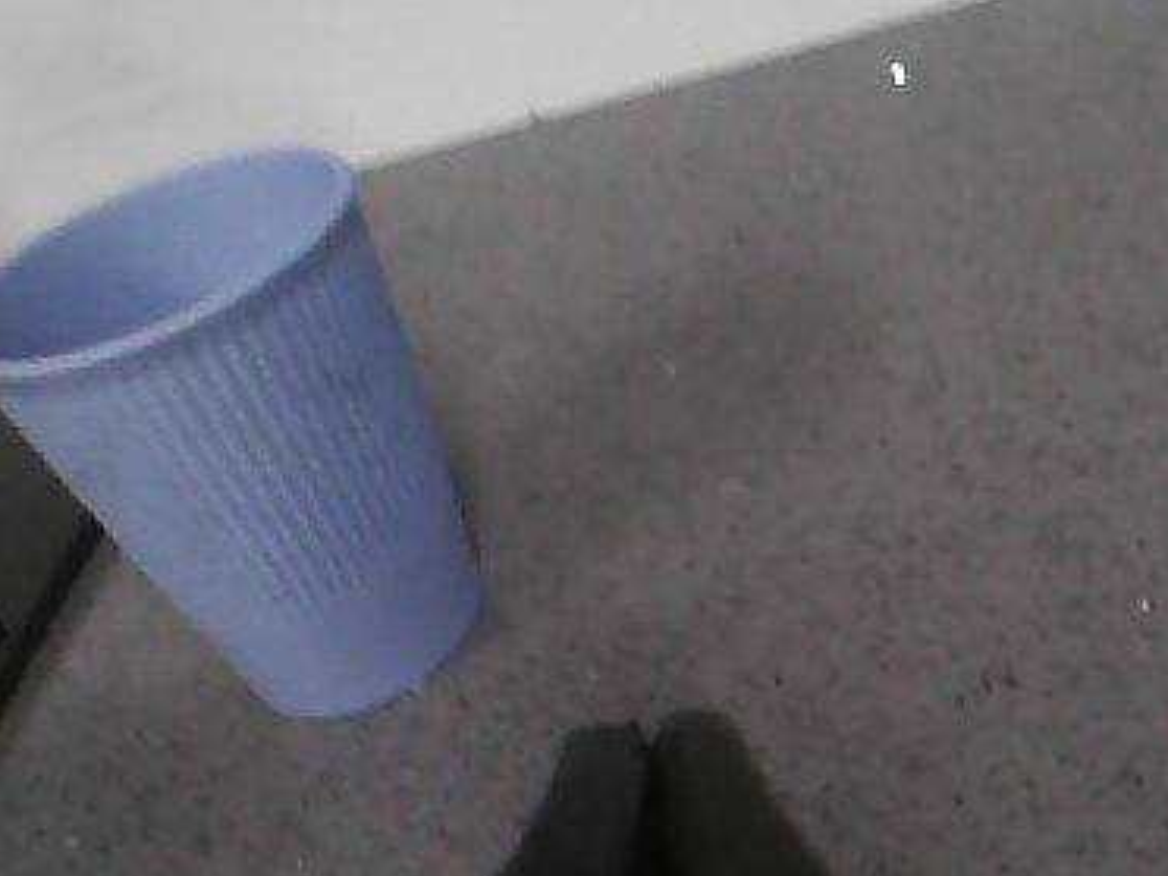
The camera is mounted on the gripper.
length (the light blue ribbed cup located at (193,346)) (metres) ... 0.119
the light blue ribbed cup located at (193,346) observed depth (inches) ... 10.4
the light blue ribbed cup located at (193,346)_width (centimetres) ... 7.0
